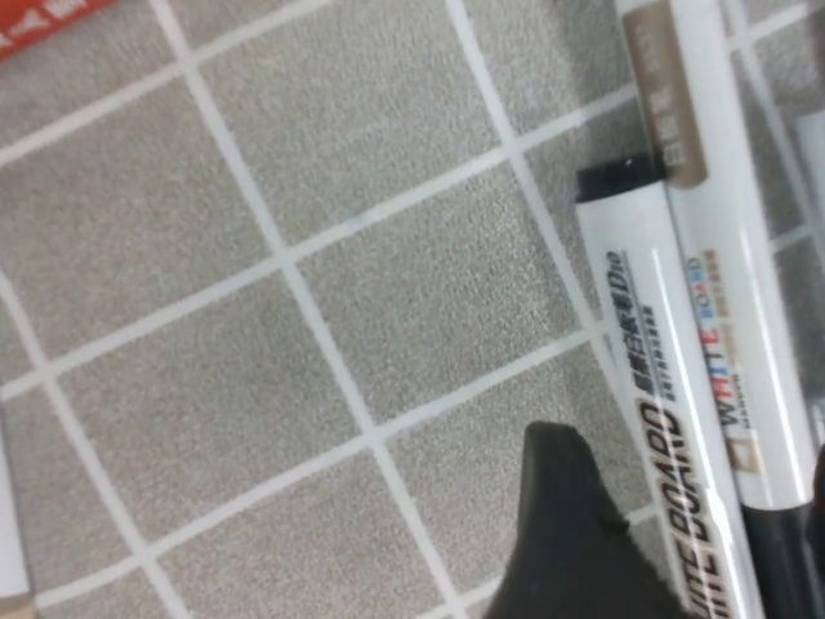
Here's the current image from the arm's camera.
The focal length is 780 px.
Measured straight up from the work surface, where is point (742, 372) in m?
0.021 metres
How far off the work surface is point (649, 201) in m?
0.016 metres
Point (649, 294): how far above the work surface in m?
0.016 metres
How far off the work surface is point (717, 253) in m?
0.021 metres
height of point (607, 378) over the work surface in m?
0.000 metres
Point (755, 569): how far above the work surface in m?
0.018 metres
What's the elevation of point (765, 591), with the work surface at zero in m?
0.018 metres
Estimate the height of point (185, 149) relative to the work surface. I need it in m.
0.000 metres
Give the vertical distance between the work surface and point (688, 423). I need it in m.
0.017 metres
